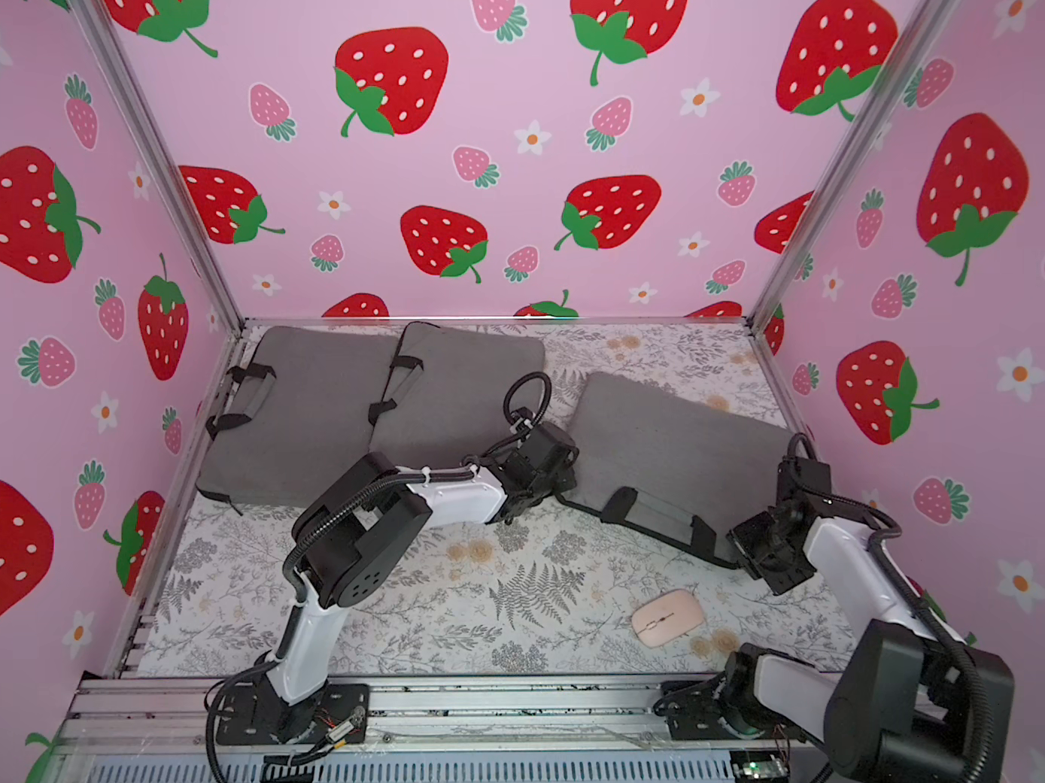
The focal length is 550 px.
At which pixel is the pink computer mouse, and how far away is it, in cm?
(659, 620), 81.3 cm
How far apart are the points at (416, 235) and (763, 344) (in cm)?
82.8
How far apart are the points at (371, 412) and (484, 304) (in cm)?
39.0
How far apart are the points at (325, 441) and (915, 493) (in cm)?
95.3
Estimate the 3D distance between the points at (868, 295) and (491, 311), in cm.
70.9
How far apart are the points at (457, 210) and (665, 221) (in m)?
0.413
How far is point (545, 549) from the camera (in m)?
0.906
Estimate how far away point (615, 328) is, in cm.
123.4
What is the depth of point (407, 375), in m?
1.069
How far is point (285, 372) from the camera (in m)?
1.092
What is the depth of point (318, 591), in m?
0.543
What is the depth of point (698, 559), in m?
0.884
